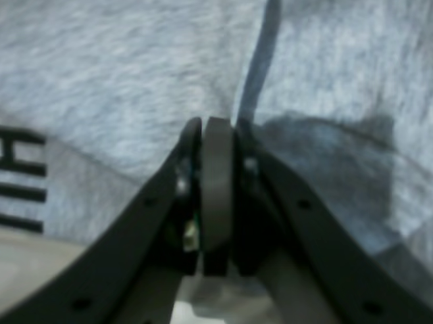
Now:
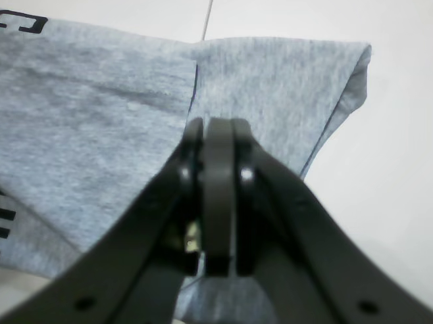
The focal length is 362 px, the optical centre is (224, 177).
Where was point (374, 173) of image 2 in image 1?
out of view
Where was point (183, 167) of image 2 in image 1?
on the gripper
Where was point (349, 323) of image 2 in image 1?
on the gripper
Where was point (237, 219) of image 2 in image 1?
on the gripper
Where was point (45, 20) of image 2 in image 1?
out of view
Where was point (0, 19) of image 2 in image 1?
out of view
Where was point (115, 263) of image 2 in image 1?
on the gripper
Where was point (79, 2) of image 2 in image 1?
out of view
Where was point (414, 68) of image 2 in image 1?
out of view
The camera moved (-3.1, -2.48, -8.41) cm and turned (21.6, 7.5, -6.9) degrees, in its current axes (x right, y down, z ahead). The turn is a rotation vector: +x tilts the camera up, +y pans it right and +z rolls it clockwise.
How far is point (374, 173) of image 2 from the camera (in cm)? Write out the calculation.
In image 1: out of view, so can't triangulate
Depth ≈ 21.6 cm
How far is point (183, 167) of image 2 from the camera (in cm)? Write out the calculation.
In image 1: it moves with the camera, so can't triangulate
Depth ≈ 9.3 cm
